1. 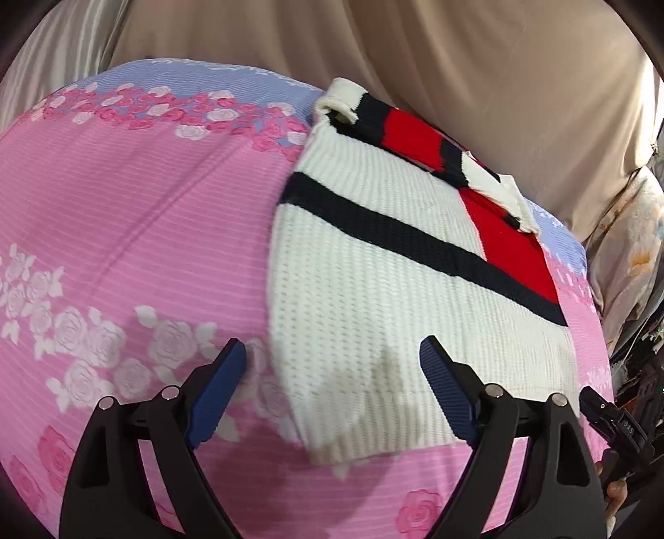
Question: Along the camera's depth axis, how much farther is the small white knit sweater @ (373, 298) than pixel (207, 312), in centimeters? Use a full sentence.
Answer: The small white knit sweater @ (373, 298) sits deeper in the scene than pixel (207, 312), by 3.1 cm.

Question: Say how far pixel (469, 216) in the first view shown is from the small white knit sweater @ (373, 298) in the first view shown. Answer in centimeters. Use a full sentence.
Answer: Measured in 3D, the distance from pixel (469, 216) in the first view shown to the small white knit sweater @ (373, 298) in the first view shown is 19.7 cm.

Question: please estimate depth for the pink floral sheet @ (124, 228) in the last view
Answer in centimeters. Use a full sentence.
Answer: The depth of the pink floral sheet @ (124, 228) in the last view is 11.4 cm.

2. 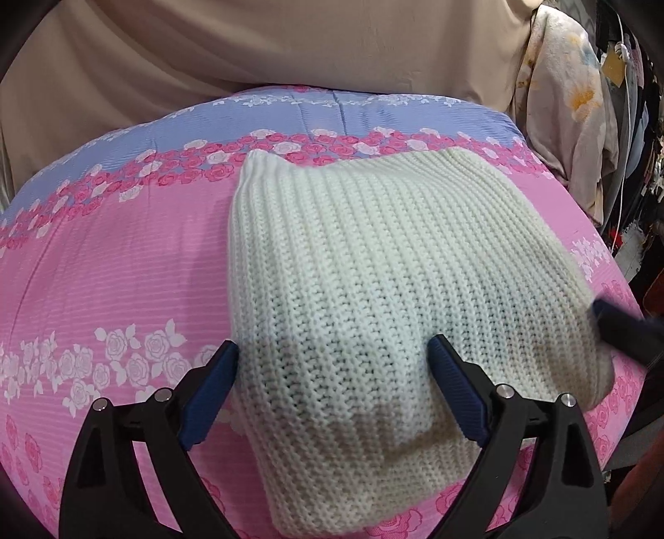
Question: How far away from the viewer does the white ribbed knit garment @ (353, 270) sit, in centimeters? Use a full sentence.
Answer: Measured from the camera, the white ribbed knit garment @ (353, 270) is 11.3 cm away.

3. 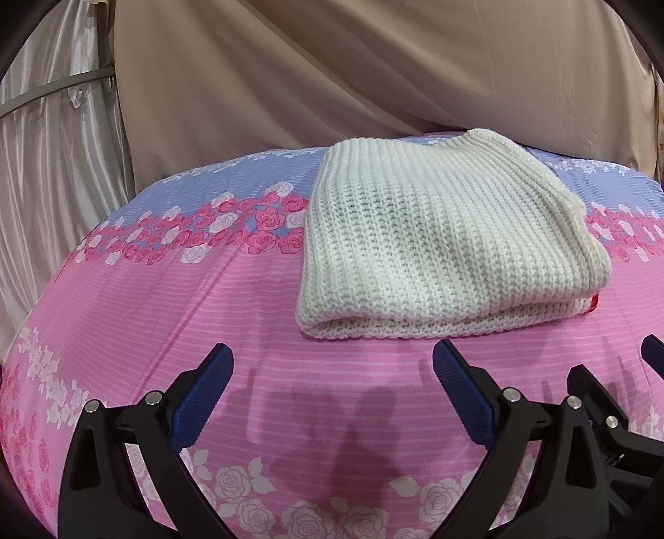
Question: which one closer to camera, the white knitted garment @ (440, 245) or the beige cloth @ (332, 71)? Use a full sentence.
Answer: The white knitted garment @ (440, 245) and the beige cloth @ (332, 71) differ in depth, and the closer of them is the white knitted garment.

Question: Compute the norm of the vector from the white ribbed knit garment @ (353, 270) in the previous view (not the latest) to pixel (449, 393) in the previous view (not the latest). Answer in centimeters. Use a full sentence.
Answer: The white ribbed knit garment @ (353, 270) in the previous view (not the latest) and pixel (449, 393) in the previous view (not the latest) sit about 6.7 cm from each other.

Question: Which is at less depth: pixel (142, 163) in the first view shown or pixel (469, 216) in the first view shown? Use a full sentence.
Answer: Between pixel (142, 163) in the first view shown and pixel (469, 216) in the first view shown, the one more in the foreground is pixel (142, 163) in the first view shown.

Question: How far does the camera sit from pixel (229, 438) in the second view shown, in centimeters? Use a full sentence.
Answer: The range from the camera to pixel (229, 438) in the second view shown is 10.9 cm.

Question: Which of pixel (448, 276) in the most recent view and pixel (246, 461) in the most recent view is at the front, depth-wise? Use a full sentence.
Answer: Looking at pixel (448, 276) in the most recent view and pixel (246, 461) in the most recent view, what sits nearer the lens is pixel (246, 461) in the most recent view.

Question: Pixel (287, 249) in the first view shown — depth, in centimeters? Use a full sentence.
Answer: Pixel (287, 249) in the first view shown is at a depth of 14.3 cm.

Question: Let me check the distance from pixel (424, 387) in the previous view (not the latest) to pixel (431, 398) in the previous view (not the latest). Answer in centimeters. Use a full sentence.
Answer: A straight line from pixel (424, 387) in the previous view (not the latest) to pixel (431, 398) in the previous view (not the latest) would be 0.7 cm long.

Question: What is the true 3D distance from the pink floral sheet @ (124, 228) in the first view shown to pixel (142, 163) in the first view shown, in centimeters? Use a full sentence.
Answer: distance from the pink floral sheet @ (124, 228) in the first view shown to pixel (142, 163) in the first view shown is roughly 7.2 cm

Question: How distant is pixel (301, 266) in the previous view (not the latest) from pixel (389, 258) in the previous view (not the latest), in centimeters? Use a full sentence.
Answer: From pixel (389, 258) in the previous view (not the latest) to pixel (301, 266) in the previous view (not the latest) it is 4.2 cm.

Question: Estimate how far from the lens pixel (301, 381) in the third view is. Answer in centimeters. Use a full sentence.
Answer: Pixel (301, 381) in the third view appears at a camera distance of 12.6 cm.

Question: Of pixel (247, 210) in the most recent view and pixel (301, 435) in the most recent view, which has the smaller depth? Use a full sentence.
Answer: Between pixel (301, 435) in the most recent view and pixel (247, 210) in the most recent view, the nearer to the camera turns out to be pixel (301, 435) in the most recent view.

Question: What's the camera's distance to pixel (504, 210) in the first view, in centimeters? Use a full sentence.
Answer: The distance from the camera to pixel (504, 210) in the first view is 33.1 cm.

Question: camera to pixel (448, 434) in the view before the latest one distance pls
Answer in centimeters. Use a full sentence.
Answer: The photo places pixel (448, 434) in the view before the latest one at a depth of 8.8 cm.

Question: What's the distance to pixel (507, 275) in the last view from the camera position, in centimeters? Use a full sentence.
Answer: Pixel (507, 275) in the last view appears at a camera distance of 10.6 cm.

